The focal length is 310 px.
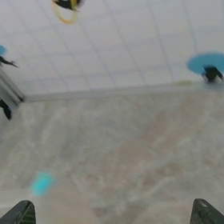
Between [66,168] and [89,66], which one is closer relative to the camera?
[66,168]

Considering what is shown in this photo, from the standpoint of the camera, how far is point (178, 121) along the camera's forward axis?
0.61m

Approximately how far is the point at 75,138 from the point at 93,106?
0.10 meters

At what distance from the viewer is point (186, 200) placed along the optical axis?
1.625ft

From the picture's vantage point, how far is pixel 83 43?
69.7 cm

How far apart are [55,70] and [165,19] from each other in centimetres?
33.7

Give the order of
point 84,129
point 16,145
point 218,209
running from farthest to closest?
point 16,145 → point 84,129 → point 218,209

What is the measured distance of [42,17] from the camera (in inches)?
26.51

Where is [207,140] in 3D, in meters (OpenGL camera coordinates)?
(0.166, -0.049, -0.550)

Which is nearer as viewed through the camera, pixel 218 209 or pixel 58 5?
pixel 218 209

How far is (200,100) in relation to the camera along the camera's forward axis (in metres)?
0.62

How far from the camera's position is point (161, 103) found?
2.155 ft

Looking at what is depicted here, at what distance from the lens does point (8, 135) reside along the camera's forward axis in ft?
2.67

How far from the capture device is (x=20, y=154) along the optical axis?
2.435 ft

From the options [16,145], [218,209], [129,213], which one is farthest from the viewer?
[16,145]

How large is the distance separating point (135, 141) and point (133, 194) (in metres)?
0.11

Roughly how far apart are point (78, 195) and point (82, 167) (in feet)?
0.20

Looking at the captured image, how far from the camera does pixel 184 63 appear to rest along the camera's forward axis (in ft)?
2.14

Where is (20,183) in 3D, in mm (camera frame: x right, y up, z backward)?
(-199, -155, -679)

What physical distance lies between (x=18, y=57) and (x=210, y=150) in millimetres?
535

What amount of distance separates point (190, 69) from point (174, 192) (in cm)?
27.0

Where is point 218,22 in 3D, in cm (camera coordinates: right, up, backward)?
(18.8, 15.9, -55.4)
